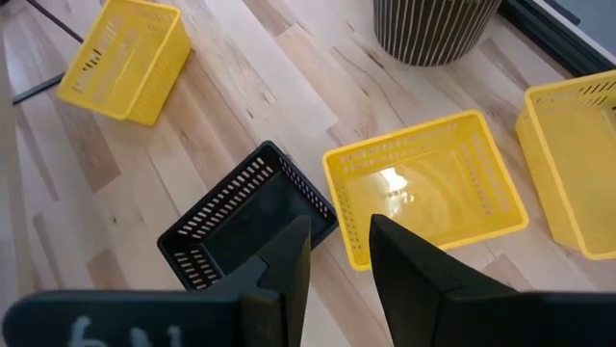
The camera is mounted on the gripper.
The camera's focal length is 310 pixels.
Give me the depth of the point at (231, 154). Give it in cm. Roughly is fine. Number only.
38

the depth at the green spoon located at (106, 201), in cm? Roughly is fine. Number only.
no green spoon in this image

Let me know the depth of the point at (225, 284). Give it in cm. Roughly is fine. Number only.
6

